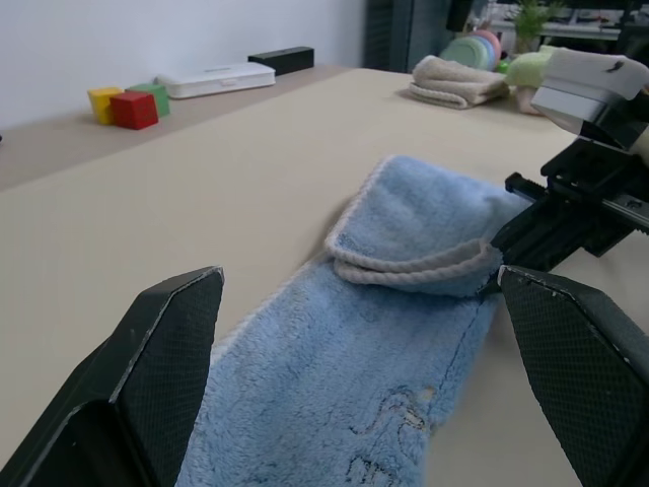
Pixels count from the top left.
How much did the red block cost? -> I can't tell from a photo.
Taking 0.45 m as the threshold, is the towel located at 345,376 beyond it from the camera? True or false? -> False.
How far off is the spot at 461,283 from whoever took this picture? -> 0.224 m.
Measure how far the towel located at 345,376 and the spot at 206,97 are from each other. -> 0.590 m.
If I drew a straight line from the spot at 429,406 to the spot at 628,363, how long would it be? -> 0.128 m.
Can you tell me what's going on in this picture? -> A robot gripper holds part of a blue cloth with a pale edge on a cream tabletop, while another gripper's jaws frame the view and colored blocks and folded cloths sit in the background.
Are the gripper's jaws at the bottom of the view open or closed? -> They're open.
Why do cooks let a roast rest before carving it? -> Resting helps the meat keep its juices when it's cut.
